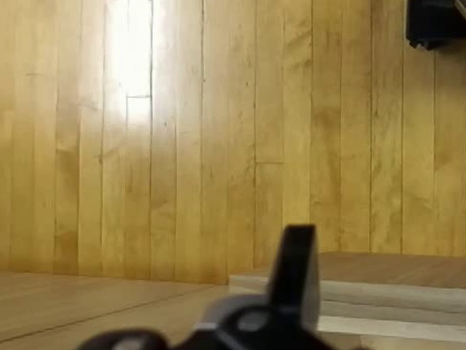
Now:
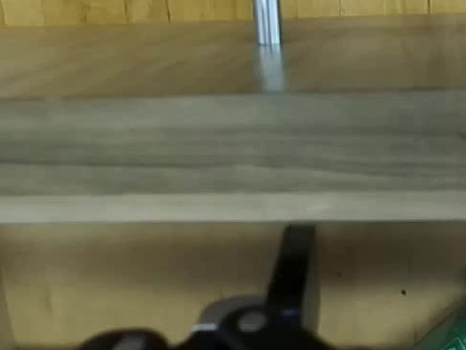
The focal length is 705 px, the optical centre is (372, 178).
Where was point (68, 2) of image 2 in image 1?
[329, 226]
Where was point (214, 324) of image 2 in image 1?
on the gripper
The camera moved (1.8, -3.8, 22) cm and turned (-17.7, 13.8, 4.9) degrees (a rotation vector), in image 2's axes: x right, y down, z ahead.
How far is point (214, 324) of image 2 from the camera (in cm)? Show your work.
Same point in image 1: it moves with the camera, so can't triangulate
Depth ~ 11.9 cm
